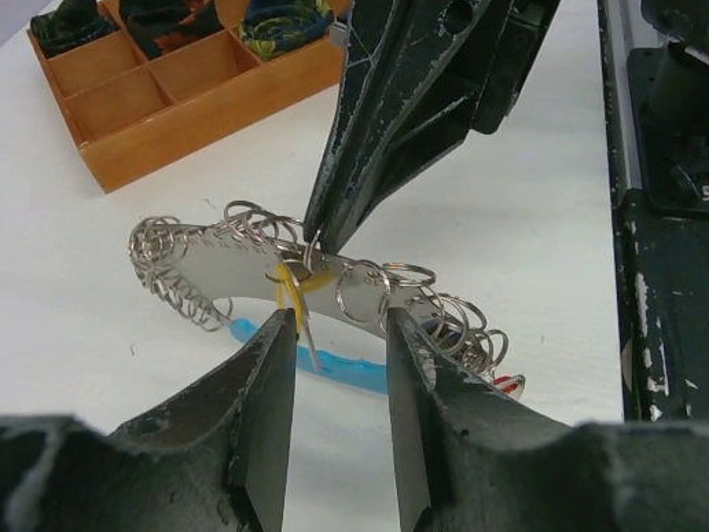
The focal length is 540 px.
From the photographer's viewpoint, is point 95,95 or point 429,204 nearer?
point 429,204

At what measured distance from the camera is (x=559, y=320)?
336 millimetres

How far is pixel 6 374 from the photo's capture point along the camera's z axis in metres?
0.359

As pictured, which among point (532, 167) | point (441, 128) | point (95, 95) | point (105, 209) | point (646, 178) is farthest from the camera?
point (95, 95)

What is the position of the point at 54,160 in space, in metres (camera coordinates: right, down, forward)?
(-0.284, -0.100, 0.497)

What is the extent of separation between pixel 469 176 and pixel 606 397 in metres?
0.192

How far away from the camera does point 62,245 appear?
42.7cm

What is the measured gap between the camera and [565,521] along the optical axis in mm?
35

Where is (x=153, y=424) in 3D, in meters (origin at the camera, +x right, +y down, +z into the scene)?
(-0.028, 0.022, 0.074)

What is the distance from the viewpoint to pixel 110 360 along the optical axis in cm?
35.6

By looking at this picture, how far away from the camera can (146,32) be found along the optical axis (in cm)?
49.8

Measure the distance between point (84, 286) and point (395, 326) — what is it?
344mm

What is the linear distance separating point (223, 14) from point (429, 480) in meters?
0.595

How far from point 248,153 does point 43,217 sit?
0.598ft

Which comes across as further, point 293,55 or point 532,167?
point 293,55

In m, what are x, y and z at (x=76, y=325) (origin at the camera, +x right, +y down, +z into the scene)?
(-0.198, 0.042, 0.377)

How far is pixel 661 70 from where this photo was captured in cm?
39.0

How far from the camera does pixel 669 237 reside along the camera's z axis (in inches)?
14.18

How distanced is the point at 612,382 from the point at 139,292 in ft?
1.043

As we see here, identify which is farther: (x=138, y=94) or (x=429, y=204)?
(x=138, y=94)

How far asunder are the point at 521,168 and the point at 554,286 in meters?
0.112

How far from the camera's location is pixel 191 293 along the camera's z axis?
0.244 m

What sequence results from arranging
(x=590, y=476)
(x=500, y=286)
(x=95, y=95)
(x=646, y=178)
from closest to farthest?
(x=590, y=476) < (x=500, y=286) < (x=646, y=178) < (x=95, y=95)
